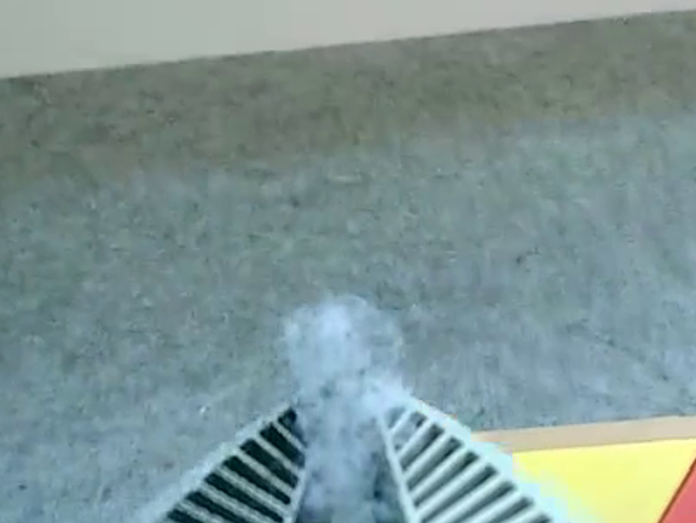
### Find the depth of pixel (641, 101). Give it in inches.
The camera is 17.5 in from pixel (641, 101).

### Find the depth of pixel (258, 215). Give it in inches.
The camera is 14.5 in from pixel (258, 215).

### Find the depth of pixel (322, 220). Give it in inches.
The camera is 14.5 in from pixel (322, 220).

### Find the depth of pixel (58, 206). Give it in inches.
The camera is 14.7 in from pixel (58, 206).

